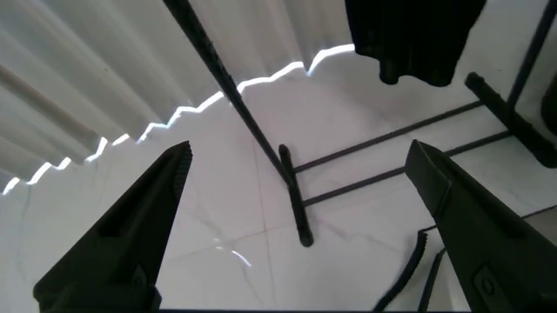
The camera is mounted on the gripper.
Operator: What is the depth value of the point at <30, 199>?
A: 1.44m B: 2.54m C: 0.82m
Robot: A
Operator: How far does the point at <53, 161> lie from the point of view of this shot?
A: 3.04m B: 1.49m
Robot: B
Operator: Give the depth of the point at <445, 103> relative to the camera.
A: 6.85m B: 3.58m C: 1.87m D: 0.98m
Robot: D
